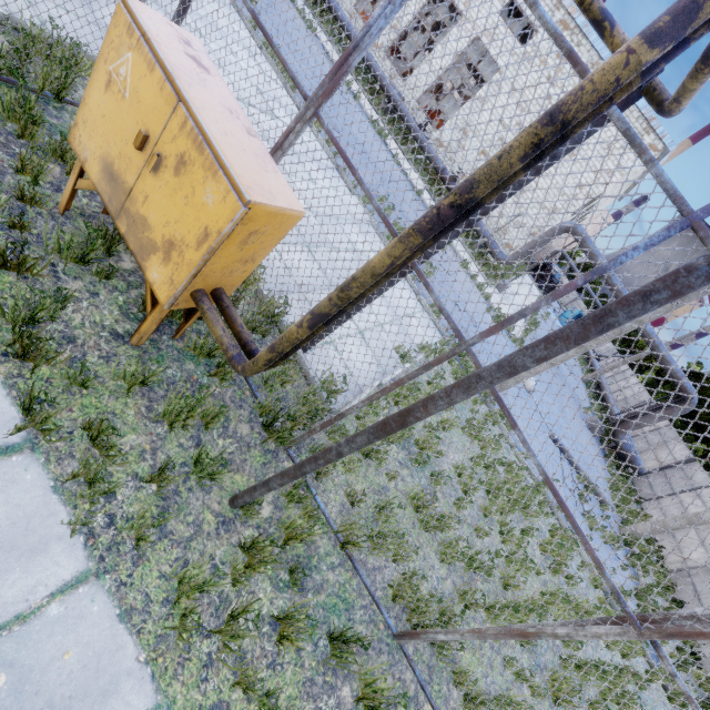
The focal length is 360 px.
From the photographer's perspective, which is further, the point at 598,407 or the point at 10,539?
the point at 598,407

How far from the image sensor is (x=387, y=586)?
4.27 metres

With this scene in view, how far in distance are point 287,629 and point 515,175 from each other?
3825 millimetres

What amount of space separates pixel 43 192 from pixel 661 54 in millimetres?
4846

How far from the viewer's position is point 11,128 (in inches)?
143

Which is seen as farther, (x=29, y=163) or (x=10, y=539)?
(x=29, y=163)

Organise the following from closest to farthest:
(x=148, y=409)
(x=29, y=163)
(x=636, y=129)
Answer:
(x=148, y=409) < (x=29, y=163) < (x=636, y=129)

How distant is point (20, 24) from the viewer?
4.12 meters

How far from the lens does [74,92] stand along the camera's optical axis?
4266 millimetres

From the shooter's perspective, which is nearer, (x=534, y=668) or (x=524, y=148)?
(x=524, y=148)

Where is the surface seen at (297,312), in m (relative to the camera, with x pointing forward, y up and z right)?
(5.68, 0.68, -0.91)

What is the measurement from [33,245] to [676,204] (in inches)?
194

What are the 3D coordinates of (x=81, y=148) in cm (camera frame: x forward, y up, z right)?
(304, 177, -234)

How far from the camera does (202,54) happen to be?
2.87m

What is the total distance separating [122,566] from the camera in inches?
102

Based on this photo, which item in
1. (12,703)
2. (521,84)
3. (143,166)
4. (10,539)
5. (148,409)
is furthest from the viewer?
(521,84)

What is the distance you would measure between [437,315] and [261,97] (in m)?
7.31

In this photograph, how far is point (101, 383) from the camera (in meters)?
3.08

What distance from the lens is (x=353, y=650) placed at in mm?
3217

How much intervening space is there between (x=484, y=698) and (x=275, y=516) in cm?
331

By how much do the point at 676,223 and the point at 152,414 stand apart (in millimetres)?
4125

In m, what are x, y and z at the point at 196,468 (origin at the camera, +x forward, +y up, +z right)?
(3.05, -0.98, -1.36)

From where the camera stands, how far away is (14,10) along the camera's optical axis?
4.45 metres
